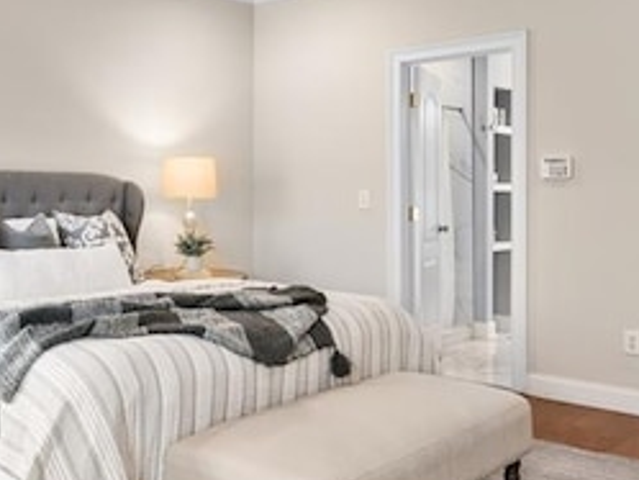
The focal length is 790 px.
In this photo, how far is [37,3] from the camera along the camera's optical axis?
4444 millimetres

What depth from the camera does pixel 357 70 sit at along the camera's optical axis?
5585mm

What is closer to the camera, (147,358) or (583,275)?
(147,358)

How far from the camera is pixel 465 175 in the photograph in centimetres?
685

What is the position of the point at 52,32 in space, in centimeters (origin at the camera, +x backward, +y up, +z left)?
(-456, 127, 162)

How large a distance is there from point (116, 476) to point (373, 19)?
4.07 metres

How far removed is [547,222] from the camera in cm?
495

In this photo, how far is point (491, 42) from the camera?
5.05m

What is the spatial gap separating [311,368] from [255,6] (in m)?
3.91

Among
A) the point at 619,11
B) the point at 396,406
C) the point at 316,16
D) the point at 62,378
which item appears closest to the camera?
the point at 62,378

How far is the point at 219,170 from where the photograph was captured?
19.2 ft

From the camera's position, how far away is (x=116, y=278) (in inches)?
150

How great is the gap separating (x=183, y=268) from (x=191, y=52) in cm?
159

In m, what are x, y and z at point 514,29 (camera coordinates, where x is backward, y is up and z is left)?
(-4.98, 1.25, -1.10)

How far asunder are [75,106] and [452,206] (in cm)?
310

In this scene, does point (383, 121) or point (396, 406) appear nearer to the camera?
point (396, 406)

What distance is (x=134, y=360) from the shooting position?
2.33 m

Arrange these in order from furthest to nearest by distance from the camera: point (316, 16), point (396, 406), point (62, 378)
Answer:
point (316, 16), point (396, 406), point (62, 378)

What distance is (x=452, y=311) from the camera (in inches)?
263

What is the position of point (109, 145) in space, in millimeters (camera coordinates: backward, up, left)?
(-4968, 616, 1368)

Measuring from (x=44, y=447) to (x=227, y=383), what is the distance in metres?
0.65

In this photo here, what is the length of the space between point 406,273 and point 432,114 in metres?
1.21

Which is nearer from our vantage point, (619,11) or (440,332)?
(619,11)
